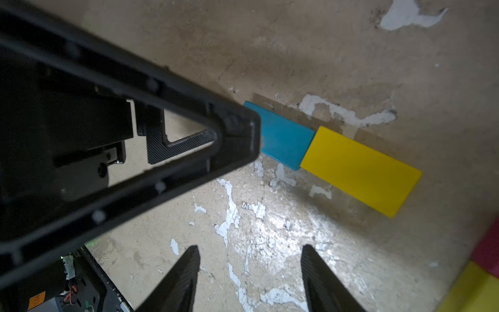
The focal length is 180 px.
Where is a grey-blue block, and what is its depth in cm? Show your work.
Location: (286, 138)
Edges: (263, 152), (280, 116)
Size in the image = √((280 - 263)² + (152 - 116)²) = 40 px
Actual size ≈ 2.8 cm
Distance = focal length · actual size / size in the image = 180 · 2.8 / 40 = 12.6 cm
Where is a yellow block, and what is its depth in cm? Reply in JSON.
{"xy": [366, 173], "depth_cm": 10.8}
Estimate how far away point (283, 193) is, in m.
0.146
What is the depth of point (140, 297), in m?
0.234
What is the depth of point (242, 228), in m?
0.163
